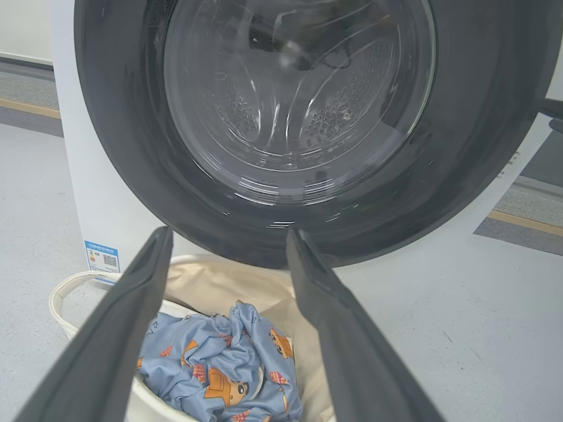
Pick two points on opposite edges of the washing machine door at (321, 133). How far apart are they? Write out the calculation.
Real size ≈ 49.9 cm
Opposite edges: (97, 133), (525, 133)
Size in the image = 525 - 97 = 428 px
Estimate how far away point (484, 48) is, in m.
0.260
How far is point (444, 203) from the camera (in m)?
0.350
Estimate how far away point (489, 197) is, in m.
0.367
